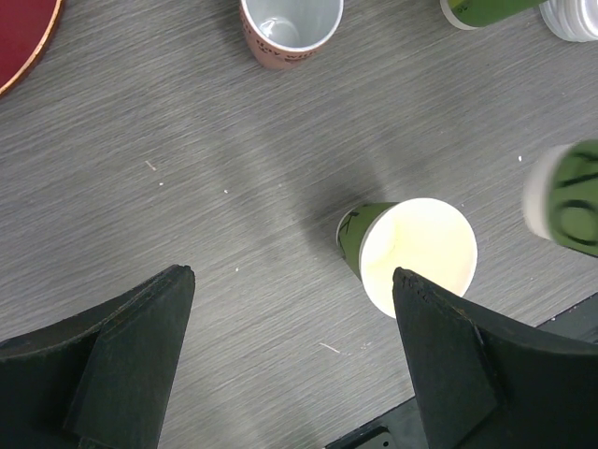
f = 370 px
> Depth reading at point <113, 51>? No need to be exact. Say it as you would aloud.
thirty centimetres
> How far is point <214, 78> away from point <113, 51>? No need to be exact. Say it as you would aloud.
eight centimetres
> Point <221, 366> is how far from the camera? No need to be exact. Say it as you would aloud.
thirty-five centimetres
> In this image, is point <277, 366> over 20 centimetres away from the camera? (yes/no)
yes
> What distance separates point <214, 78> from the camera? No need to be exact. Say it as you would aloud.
thirty-one centimetres
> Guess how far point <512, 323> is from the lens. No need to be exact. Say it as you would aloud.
nine centimetres
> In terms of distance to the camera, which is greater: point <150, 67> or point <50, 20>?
point <150, 67>
